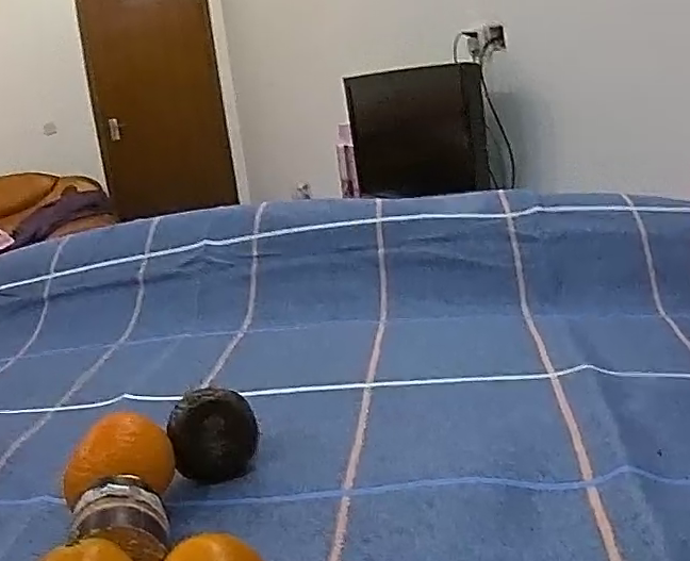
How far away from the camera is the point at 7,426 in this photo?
1.080 ft

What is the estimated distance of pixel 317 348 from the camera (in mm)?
376

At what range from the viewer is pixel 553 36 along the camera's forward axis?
4.840ft

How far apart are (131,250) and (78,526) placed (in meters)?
0.343

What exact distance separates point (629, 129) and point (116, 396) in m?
1.279

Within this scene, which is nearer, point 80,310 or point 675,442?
point 675,442

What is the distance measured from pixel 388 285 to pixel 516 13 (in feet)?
4.628

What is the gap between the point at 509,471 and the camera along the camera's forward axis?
0.752 ft

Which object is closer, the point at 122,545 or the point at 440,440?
the point at 122,545

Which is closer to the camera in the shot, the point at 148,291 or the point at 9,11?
the point at 148,291

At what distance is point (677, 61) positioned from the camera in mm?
1130

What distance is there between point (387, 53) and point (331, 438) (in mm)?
2229

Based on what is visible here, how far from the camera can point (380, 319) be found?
1.331 ft

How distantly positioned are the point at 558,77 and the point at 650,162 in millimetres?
354

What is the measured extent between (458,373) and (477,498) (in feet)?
0.361

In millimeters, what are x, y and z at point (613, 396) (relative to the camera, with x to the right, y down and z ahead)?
(122, 47, 276)

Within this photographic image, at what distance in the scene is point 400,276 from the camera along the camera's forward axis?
437mm

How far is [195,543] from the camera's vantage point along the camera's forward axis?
0.168 m

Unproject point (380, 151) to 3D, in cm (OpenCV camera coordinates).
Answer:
(11.6, -43.1, 214.3)

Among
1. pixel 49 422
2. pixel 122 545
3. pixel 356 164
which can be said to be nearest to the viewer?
pixel 122 545

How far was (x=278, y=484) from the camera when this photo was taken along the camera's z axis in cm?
24.2

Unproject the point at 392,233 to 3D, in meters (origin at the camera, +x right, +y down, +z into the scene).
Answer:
(0.032, -0.033, 0.452)

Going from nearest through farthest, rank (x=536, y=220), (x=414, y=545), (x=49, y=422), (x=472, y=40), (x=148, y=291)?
(x=414, y=545)
(x=49, y=422)
(x=536, y=220)
(x=148, y=291)
(x=472, y=40)
